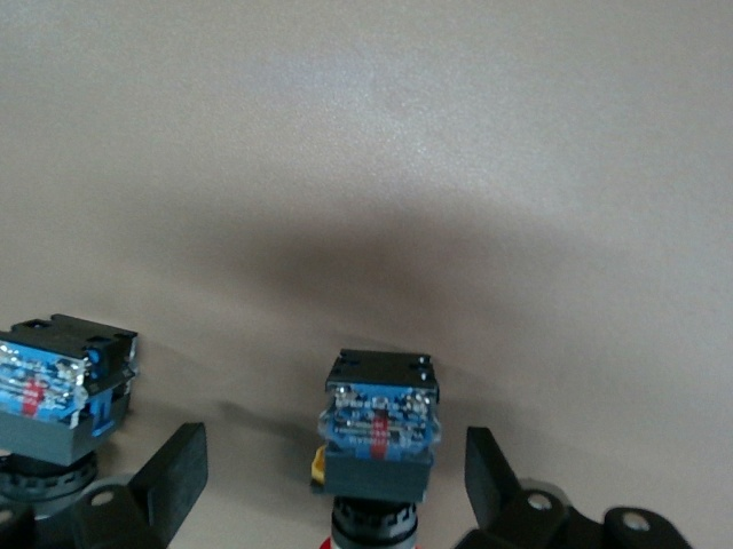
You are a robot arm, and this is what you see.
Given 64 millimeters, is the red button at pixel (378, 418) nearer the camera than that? No.
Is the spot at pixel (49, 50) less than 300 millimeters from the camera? Yes.
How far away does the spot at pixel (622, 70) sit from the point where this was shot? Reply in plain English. I'd estimate 133 millimeters.
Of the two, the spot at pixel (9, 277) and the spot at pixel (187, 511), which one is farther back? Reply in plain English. The spot at pixel (9, 277) lies farther out.
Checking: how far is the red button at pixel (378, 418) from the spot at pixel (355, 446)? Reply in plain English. The distance is about 11 millimeters.
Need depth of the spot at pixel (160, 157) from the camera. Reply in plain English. Roughly 148 millimeters from the viewpoint.
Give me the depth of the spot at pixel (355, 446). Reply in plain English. Estimated at 134 millimeters.
